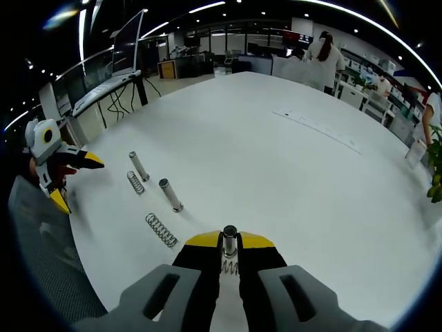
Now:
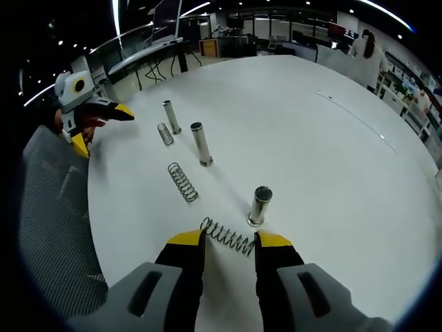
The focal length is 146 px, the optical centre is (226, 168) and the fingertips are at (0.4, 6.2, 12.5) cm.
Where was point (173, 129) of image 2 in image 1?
[141, 177]
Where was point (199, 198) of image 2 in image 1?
[178, 243]
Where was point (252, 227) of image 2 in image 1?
[228, 258]
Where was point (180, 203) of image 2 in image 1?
[162, 248]
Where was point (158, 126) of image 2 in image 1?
[127, 174]
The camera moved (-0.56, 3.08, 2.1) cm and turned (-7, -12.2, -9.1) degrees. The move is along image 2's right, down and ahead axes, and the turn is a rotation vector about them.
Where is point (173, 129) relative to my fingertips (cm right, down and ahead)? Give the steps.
Match in image 1: (141, 177)
Lens distortion: too large to triangulate
Estimated depth ≈ 22.2 cm
Right of the camera ≈ -8.7 cm
Down from the camera ≈ -6.3 cm
Offset = (right, down, depth) - fingertips = (-8.7, -6.3, 22.2) - (0.4, 6.2, 12.5) = (-9.1, -12.5, 9.7) cm
Between the fingers? no
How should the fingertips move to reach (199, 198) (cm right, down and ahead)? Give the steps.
Match in image 1: (178, 243)
Lens distortion: too large to triangulate
Estimated depth ≈ 15.5 cm
Right of the camera = (x - centre x) * depth / focal length = (199 - 226) * 15.5 / 146 = -2.9 cm
Down from the camera = (y - centre y) * depth / focal length = (198 - 168) * 15.5 / 146 = 3.2 cm
Offset = (right, down, depth) - fingertips = (-2.9, 3.2, 15.5) - (0.4, 6.2, 12.5) = (-3.3, -3.0, 3.0) cm
Between the fingers? no
